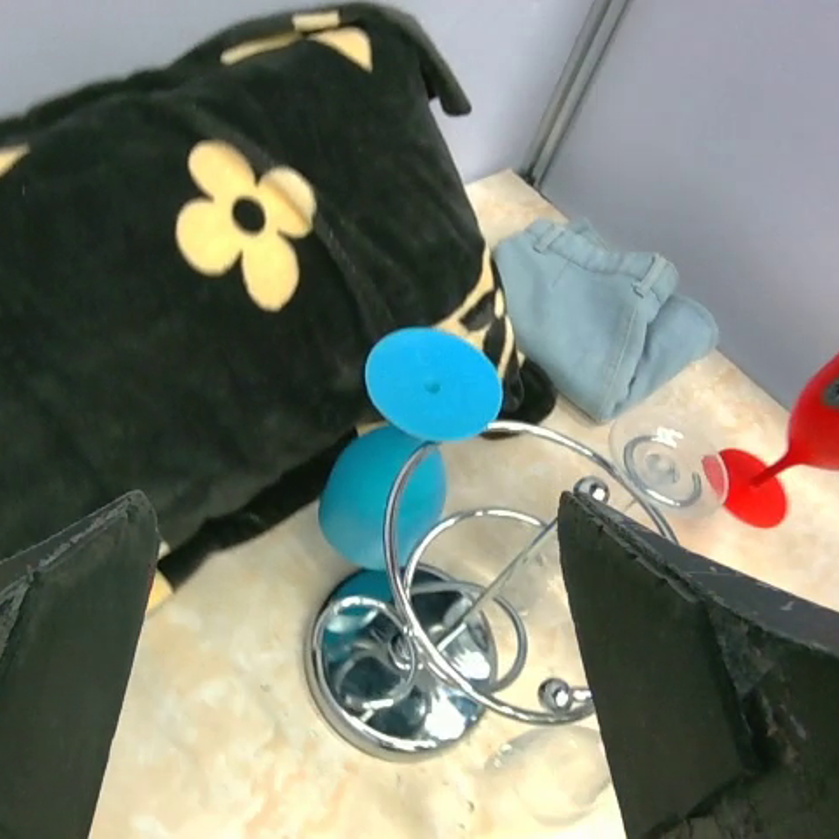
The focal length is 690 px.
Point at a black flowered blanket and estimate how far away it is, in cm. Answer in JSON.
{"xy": [131, 284], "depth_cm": 39.5}
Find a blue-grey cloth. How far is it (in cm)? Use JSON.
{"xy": [598, 313], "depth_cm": 72.1}
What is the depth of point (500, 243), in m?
0.76
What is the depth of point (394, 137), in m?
0.51
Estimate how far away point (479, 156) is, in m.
0.85
